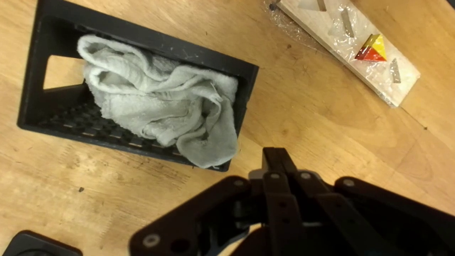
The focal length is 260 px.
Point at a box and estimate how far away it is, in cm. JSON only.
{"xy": [171, 46], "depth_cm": 16.0}
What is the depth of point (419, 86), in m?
0.37
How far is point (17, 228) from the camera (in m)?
0.29
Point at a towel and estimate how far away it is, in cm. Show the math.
Position in the image: (163, 103)
Edges: (85, 82), (234, 127)
Size in pixels = sqrt((234 - 85)^2 + (127 - 82)^2) = 156 px
Actual size: about 12.2 cm
Distance from the camera = focal length * actual size / size in pixels = 260 * 12.2 / 156 = 20.3 cm
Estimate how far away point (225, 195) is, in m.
0.11
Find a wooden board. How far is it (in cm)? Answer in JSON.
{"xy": [341, 49], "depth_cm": 31.3}
